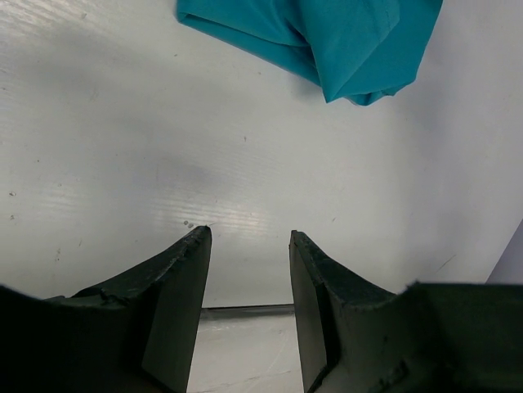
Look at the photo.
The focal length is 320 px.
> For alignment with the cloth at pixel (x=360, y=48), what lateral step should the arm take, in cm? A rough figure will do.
7 centimetres right
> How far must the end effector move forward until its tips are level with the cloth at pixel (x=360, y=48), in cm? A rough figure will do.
14 centimetres
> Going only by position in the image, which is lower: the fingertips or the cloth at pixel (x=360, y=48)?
the fingertips
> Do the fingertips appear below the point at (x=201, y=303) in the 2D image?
no
